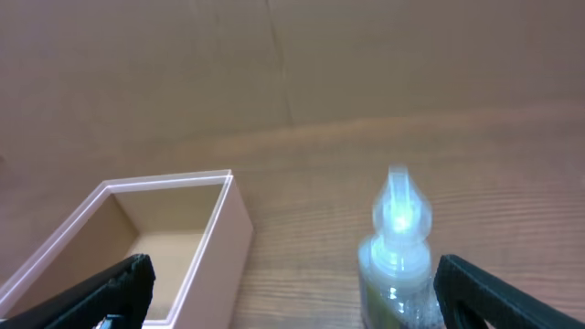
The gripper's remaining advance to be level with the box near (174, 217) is 28.5 centimeters.
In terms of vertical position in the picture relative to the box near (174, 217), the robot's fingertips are further down.
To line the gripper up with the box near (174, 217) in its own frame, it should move 17.0 centimeters left and 18.0 centimeters down.
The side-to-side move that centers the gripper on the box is 17.0 centimeters left.
